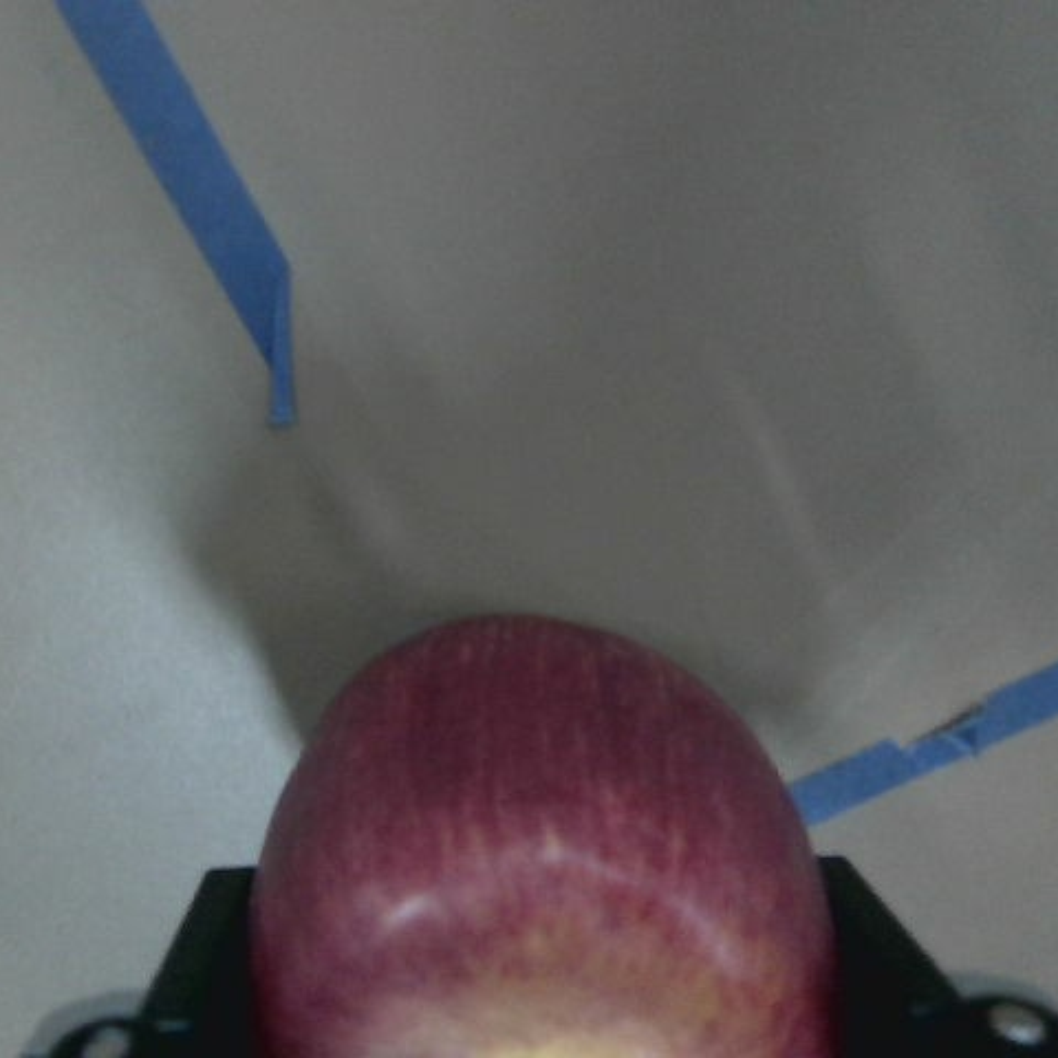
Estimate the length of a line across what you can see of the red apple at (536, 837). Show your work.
Real span ≈ 7.0 cm
Edges: (267, 837), (805, 837)
Span in pixels = 805 − 267 = 538 px
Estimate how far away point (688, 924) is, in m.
0.12
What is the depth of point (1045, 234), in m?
0.14
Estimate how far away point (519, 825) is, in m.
0.12
